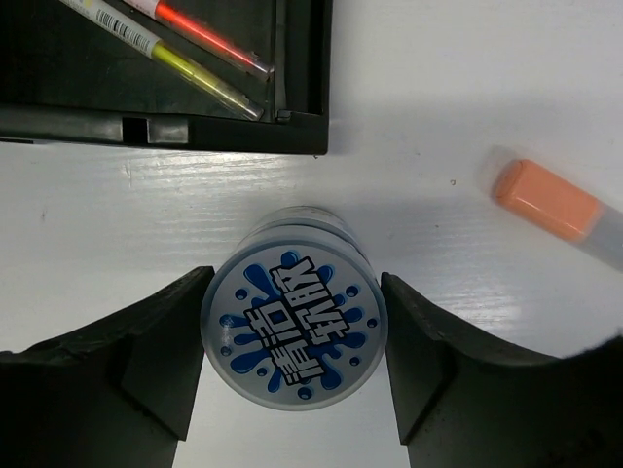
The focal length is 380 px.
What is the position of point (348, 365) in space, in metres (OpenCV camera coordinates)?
(0.012, 0.041, 0.123)

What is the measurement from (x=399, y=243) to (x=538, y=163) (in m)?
0.078

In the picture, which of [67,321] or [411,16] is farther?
[67,321]

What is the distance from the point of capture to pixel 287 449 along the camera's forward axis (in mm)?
219

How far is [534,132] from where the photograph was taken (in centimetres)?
18.2

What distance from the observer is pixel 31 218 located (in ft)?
0.633

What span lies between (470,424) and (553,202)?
0.474ft

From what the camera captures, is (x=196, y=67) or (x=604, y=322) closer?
(x=196, y=67)

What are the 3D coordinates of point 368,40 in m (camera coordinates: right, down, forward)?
(0.026, -0.091, 0.175)

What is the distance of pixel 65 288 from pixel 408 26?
215 mm

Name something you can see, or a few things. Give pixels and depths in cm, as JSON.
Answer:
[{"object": "round blue-and-white patterned tape roll", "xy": [293, 336], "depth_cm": 12.1}]

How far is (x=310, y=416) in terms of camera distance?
21.4 cm

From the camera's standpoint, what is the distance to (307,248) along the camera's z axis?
0.112 meters

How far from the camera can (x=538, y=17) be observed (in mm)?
172

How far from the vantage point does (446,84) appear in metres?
0.178

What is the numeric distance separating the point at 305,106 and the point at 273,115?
0.013 m

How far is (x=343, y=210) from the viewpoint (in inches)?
7.50

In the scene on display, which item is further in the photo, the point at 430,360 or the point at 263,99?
the point at 263,99
